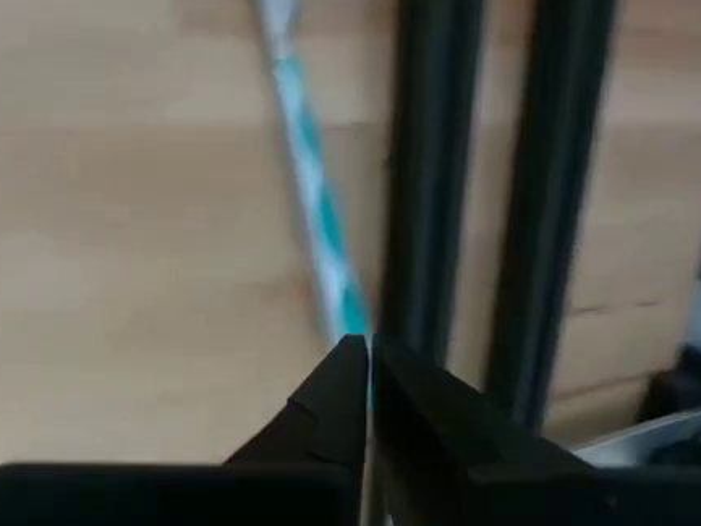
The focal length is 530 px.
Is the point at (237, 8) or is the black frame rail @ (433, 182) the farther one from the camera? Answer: It's the black frame rail @ (433, 182).
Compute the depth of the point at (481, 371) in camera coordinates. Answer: Approximately 22.9 cm.
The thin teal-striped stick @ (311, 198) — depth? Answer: I'd estimate 17.8 cm.
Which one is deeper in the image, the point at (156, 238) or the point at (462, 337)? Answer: The point at (462, 337) is the farther one.
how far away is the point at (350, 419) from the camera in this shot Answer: Approximately 6.7 cm.
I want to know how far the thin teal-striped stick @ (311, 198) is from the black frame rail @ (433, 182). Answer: They're about 4.4 cm apart.
